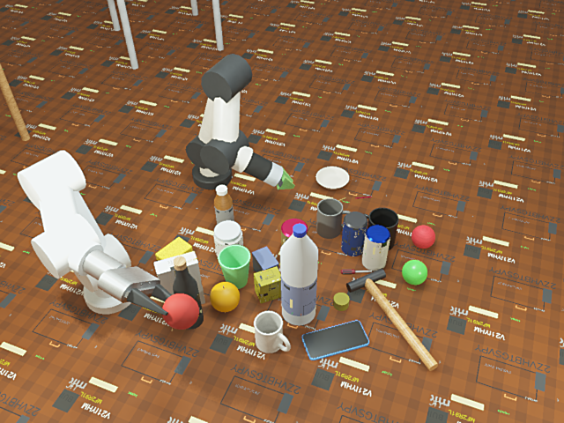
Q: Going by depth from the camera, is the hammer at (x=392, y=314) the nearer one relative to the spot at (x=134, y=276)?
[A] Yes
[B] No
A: [B]
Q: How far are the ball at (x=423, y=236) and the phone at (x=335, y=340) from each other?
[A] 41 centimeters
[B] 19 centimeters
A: [A]
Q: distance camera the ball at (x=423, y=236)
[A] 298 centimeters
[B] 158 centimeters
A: [B]
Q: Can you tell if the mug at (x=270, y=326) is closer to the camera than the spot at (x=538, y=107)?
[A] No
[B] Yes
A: [B]
